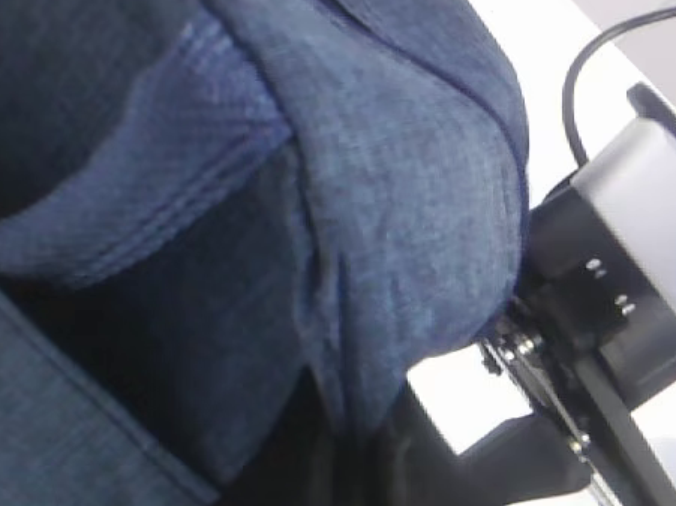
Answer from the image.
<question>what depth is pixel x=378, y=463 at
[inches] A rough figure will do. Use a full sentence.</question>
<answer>Seen from the camera, pixel x=378, y=463 lies at a depth of 4 inches.</answer>
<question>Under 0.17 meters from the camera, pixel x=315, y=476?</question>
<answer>yes</answer>
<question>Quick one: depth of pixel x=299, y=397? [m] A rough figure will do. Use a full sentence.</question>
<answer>In this image, the depth of pixel x=299, y=397 is roughly 0.10 meters.</answer>
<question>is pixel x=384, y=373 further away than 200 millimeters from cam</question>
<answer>no</answer>
